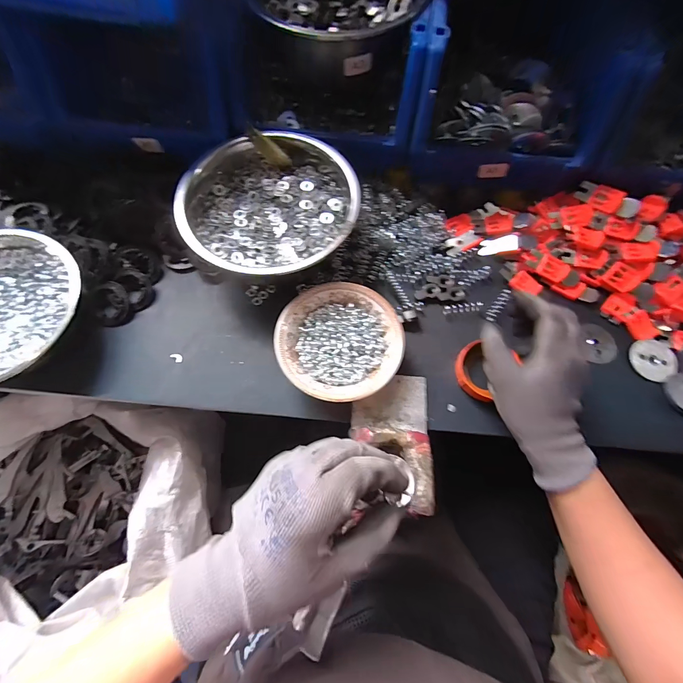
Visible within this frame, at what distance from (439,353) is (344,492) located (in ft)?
0.754

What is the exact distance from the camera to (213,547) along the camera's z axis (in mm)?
219

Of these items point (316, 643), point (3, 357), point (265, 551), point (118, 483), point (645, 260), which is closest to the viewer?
point (265, 551)

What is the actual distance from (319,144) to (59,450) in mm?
638

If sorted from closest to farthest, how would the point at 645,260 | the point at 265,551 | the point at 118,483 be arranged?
the point at 265,551
the point at 645,260
the point at 118,483

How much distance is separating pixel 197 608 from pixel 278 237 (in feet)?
1.055

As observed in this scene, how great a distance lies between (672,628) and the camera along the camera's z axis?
0.249 metres

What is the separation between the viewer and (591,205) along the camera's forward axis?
15.29 inches

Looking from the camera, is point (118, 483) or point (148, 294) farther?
point (118, 483)

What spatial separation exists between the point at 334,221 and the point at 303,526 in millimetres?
296

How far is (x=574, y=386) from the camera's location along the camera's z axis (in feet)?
0.944

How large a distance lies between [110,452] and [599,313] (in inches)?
30.72

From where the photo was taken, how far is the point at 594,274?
0.398 metres

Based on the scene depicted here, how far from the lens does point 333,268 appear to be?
399 millimetres

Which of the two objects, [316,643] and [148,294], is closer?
[316,643]

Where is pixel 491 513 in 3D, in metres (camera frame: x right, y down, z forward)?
(0.208, 0.238, 0.471)

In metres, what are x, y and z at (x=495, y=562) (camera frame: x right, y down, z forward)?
(0.204, 0.294, 0.452)

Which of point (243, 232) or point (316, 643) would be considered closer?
point (316, 643)

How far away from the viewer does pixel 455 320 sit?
388mm

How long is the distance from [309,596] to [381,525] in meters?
0.055

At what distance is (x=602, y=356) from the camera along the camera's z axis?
379mm

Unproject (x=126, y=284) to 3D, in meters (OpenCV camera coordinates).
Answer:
(-0.240, -0.063, 0.380)

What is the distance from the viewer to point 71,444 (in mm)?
590
